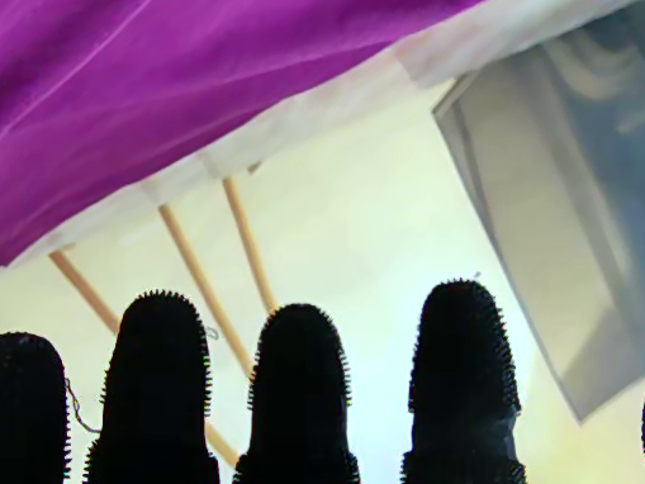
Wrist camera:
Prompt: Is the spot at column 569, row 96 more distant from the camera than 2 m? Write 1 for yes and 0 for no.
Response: 0

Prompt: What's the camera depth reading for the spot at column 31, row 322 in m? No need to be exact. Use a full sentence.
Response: The camera depth at the spot at column 31, row 322 is 0.52 m.

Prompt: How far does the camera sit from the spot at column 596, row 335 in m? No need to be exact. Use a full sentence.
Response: The depth of the spot at column 596, row 335 is 0.77 m.

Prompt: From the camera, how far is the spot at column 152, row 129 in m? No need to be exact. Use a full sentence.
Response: The spot at column 152, row 129 has a depth from the camera of 0.35 m.

